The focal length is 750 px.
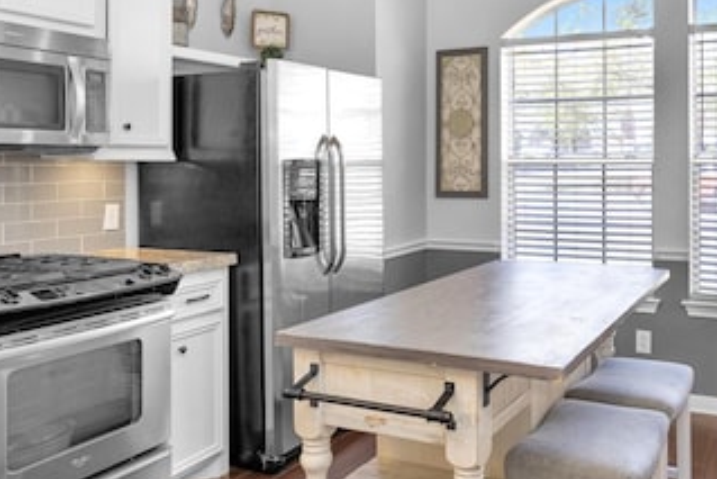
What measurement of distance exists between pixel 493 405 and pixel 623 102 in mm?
2766

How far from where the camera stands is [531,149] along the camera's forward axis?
4463 millimetres

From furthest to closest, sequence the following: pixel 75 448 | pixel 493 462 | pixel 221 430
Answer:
pixel 221 430, pixel 75 448, pixel 493 462

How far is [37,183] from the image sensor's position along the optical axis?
11.2ft

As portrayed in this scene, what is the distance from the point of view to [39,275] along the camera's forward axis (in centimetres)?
276

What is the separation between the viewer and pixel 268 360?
3.51 meters

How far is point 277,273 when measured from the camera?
11.4ft

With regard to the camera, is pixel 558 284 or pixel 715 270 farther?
pixel 715 270

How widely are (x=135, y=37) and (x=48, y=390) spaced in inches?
59.5

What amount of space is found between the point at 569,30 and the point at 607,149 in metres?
0.76

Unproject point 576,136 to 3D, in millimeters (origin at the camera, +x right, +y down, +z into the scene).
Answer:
(1307, -619, 4305)

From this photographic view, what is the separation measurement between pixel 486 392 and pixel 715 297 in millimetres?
2587

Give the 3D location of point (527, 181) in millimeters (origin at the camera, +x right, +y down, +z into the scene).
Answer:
(1044, -361, 4496)

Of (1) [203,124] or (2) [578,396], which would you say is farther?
(1) [203,124]

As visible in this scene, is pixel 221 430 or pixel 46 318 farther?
pixel 221 430

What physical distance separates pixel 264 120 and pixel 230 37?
3.84ft

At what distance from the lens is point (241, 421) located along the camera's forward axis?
3.61 metres

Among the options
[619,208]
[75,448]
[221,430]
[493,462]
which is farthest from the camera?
[619,208]

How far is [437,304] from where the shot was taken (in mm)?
2409

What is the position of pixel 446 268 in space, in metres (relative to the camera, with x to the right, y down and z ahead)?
(0.58, 0.19, 4.84)

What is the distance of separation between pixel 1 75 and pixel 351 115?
1610mm

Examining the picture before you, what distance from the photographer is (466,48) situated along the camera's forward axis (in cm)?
460

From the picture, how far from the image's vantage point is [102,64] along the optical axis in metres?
3.15
